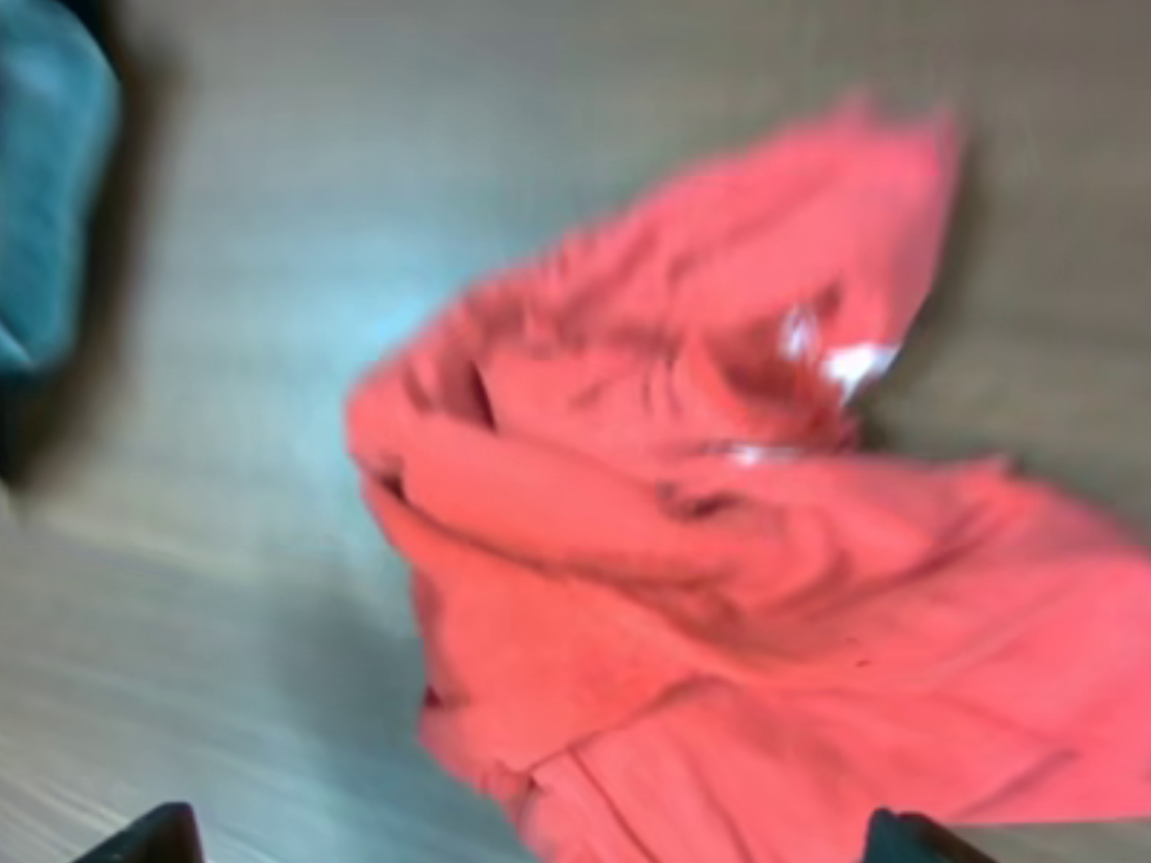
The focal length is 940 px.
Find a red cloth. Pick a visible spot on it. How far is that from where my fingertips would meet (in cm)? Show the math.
Where the fingertips would meet: pixel (551, 852), depth ≈ 9.5 cm
Red cloth: pixel (777, 630), depth ≈ 30.0 cm
Ahead = object depth − fingertip depth = 30.0 − 9.5 = 20.5 cm
Right of the fingertips ≈ 7.2 cm
Down from the fingertips ≈ 0.4 cm
Straight-line distance = √(ahead² + right² + down²) = √(20.5² + 7.2² + 0.4²) = 21.7 cm
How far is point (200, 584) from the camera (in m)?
0.46
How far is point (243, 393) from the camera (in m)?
0.46
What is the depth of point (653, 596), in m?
0.30
